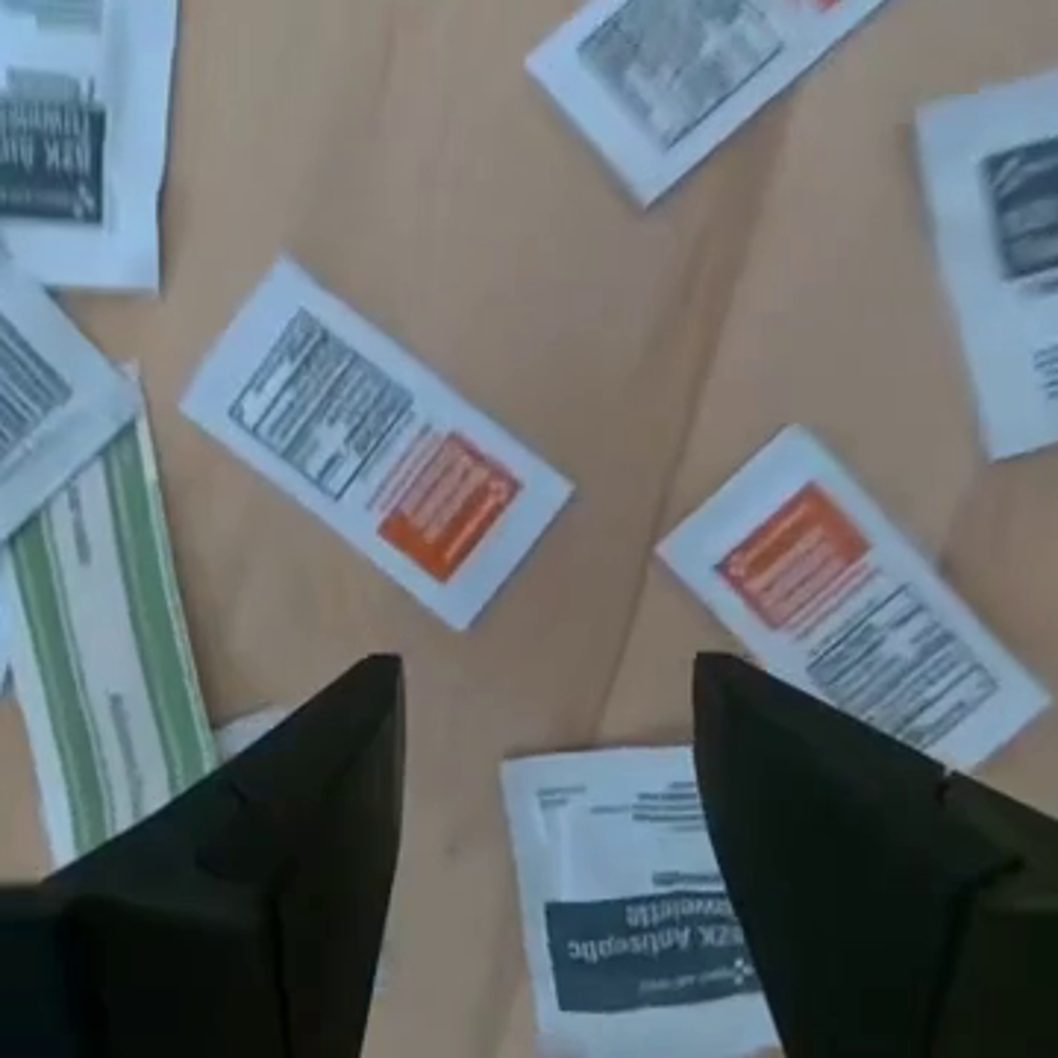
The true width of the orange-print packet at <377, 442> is 0.031 meters.
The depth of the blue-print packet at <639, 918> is 0.163 meters.
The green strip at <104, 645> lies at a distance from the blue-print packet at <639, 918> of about 0.104 meters.
